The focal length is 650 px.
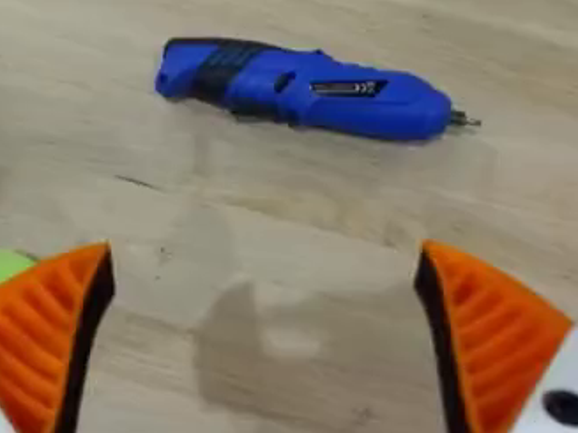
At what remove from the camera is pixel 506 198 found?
1.558 feet

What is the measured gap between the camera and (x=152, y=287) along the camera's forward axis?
439 mm

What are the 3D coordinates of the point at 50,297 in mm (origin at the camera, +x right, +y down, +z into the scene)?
(-64, 22, 170)

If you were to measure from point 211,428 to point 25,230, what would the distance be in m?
0.186

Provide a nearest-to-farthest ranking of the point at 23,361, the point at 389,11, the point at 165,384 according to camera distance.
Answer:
the point at 23,361 < the point at 165,384 < the point at 389,11

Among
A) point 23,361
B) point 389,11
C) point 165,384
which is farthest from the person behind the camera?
point 389,11

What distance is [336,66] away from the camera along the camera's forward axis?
43.3 centimetres

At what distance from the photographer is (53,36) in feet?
1.504

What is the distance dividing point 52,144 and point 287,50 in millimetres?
176

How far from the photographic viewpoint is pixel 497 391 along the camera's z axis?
153 mm

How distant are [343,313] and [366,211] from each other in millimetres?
74

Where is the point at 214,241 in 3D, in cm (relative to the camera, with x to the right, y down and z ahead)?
(-5.2, 1.7, 44.8)

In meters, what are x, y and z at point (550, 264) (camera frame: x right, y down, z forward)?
(0.185, 0.034, 0.471)

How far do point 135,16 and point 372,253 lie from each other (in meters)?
0.241

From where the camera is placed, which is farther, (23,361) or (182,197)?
(182,197)

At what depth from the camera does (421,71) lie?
0.482 meters

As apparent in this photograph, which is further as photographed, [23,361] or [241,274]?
[241,274]

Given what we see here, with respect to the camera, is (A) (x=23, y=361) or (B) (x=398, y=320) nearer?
(A) (x=23, y=361)

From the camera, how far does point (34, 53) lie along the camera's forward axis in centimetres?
45.5

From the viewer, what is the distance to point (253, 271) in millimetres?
448

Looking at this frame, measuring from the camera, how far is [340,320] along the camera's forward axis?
449 mm

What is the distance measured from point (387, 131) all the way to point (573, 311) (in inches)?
7.27

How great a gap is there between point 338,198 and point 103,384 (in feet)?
0.678
